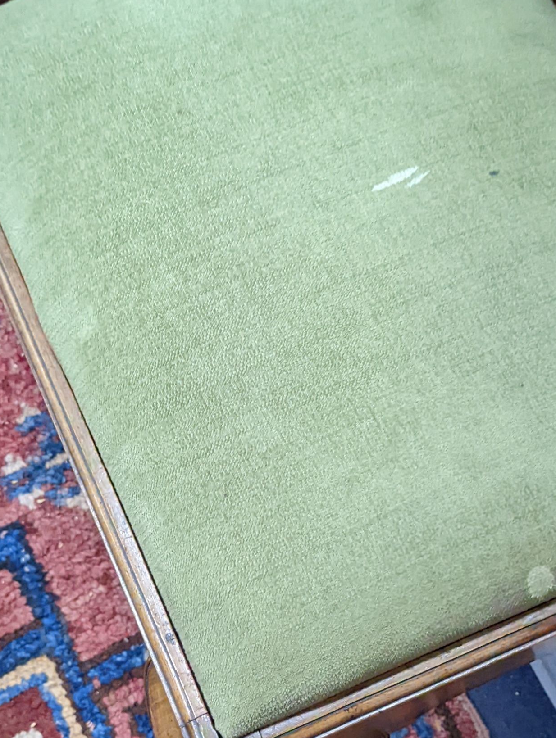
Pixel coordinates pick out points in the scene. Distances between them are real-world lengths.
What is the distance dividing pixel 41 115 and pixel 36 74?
0.03 metres

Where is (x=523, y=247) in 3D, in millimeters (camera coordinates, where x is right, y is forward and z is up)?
(126, 652, 62)

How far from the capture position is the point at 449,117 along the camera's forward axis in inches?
27.1

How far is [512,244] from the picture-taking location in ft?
2.14

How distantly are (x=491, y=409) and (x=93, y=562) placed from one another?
0.52 metres

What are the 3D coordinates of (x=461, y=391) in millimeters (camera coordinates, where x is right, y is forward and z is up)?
(89, 617, -11)

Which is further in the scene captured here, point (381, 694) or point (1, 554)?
point (1, 554)

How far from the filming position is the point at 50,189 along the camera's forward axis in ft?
2.26

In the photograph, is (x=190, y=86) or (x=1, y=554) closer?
(x=190, y=86)

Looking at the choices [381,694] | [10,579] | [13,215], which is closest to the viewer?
[381,694]

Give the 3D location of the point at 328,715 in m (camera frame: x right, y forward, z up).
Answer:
(0.02, 0.58, -0.16)

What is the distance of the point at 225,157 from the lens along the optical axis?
0.68m

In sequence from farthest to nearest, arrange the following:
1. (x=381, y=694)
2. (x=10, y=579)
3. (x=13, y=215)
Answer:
1. (x=10, y=579)
2. (x=13, y=215)
3. (x=381, y=694)

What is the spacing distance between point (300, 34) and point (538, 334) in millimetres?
218

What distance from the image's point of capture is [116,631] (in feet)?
3.34

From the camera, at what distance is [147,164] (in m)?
0.69

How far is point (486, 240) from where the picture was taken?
2.14 feet

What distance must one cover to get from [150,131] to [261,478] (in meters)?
0.21

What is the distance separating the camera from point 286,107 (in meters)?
0.70

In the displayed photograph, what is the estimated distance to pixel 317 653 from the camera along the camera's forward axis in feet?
1.89

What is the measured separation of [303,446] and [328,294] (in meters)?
0.08

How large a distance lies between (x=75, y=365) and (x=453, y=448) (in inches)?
7.7

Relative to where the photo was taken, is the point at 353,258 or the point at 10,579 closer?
the point at 353,258
